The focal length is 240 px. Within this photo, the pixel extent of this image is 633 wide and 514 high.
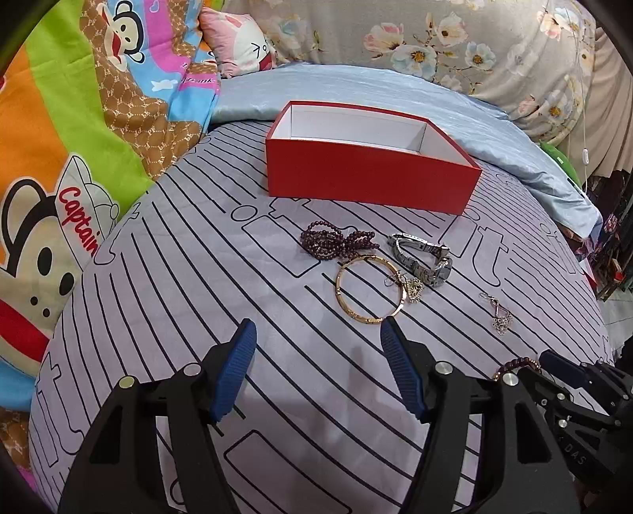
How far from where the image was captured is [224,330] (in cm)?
15.1

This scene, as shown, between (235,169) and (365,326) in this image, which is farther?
(235,169)

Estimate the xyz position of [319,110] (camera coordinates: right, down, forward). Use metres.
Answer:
(0.005, -0.227, 0.328)

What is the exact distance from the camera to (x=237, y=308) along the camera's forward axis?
16.3 centimetres

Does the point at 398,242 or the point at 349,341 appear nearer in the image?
the point at 349,341

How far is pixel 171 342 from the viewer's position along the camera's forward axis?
13.9 centimetres

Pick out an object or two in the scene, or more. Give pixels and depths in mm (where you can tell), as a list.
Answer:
- pink pillow (241, 44)
- silver watch (425, 257): 207 mm
- cartoon blanket (79, 138)
- red box (372, 174): 221 mm
- gold bangle (370, 289)
- purple bead strand (340, 243)

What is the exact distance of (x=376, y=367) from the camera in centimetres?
14.1

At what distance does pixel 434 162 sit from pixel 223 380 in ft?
0.782

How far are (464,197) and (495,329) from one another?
14.9 cm

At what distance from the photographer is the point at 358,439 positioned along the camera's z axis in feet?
0.358

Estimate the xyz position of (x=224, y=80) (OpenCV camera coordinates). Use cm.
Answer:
(-32.1, -61.4, 63.5)

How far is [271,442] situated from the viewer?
0.106 m

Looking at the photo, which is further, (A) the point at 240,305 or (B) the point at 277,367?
(A) the point at 240,305

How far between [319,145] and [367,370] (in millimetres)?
184

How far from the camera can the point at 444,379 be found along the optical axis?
66 millimetres

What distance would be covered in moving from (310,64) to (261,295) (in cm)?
116.6

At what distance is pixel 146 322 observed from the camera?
0.474ft
